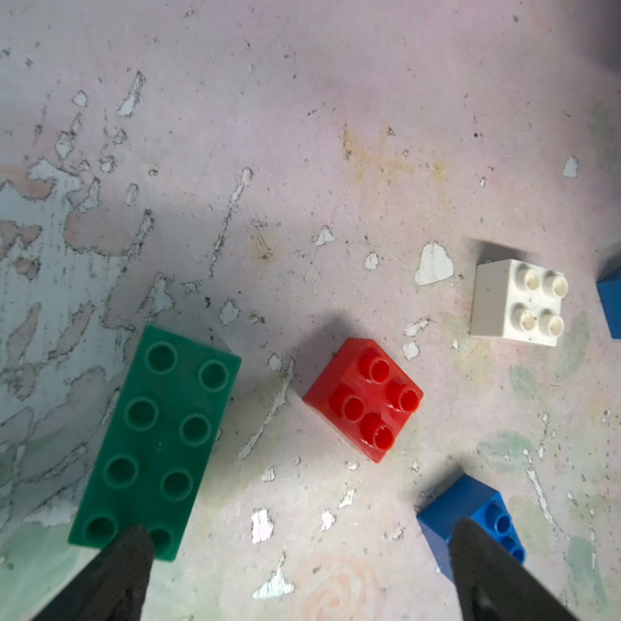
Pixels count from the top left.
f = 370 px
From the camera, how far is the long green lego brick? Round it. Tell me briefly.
Estimated at 11 cm.
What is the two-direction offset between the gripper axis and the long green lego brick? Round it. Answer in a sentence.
Shift 4 cm to the left and 0 cm up.
